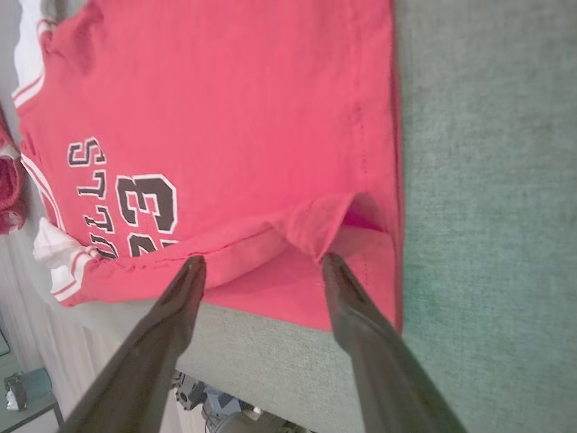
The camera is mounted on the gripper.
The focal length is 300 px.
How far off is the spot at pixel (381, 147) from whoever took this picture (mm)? ~119 millimetres.
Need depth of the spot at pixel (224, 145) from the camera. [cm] ~16 centimetres.
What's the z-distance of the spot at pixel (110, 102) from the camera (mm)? ~206 millimetres.
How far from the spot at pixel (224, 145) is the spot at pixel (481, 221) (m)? ~0.12 metres.
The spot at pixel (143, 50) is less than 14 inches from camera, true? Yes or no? Yes.
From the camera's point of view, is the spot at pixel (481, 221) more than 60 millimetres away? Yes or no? Yes.
